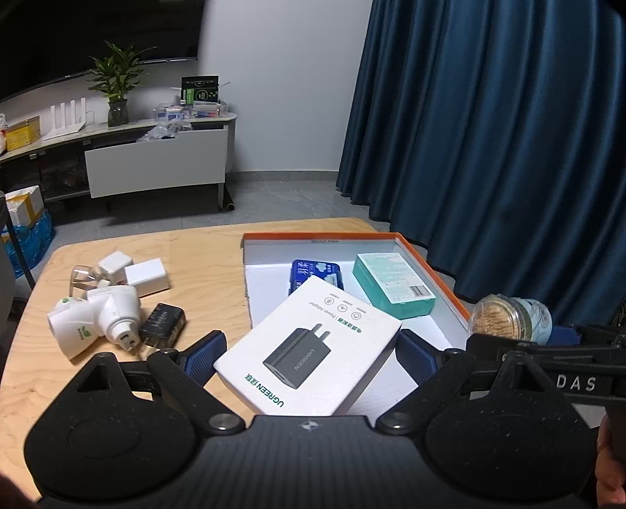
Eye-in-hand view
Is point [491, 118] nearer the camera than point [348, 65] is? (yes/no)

yes

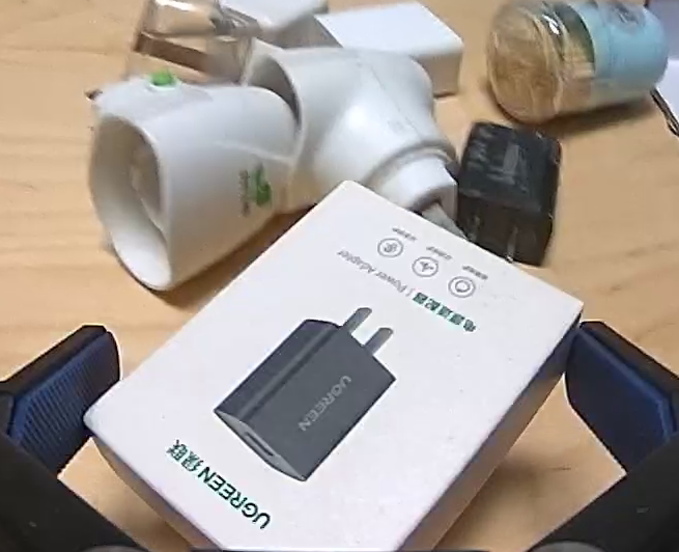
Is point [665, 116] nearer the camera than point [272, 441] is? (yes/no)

no

